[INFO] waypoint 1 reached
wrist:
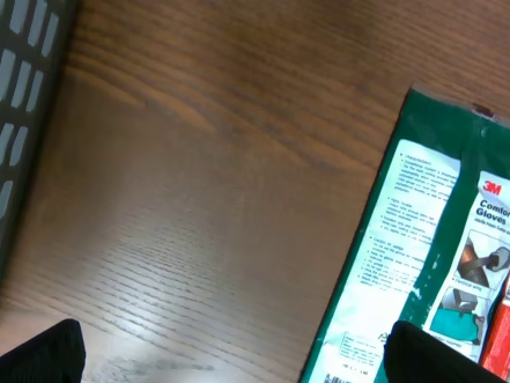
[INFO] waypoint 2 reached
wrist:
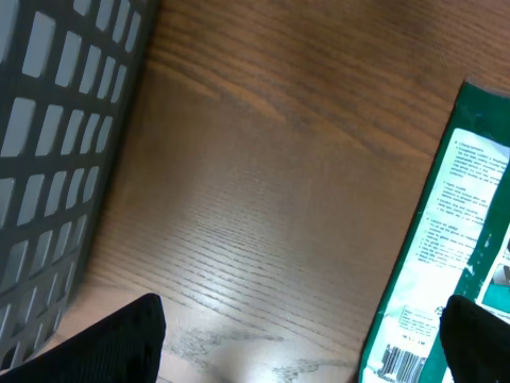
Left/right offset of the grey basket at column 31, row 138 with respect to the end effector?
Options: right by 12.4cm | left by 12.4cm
left by 12.4cm
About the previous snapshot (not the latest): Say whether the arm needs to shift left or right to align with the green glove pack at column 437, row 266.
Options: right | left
right
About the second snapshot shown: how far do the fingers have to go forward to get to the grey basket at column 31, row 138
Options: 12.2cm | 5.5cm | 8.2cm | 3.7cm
8.2cm
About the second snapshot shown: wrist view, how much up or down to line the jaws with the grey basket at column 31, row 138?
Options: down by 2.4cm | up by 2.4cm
up by 2.4cm
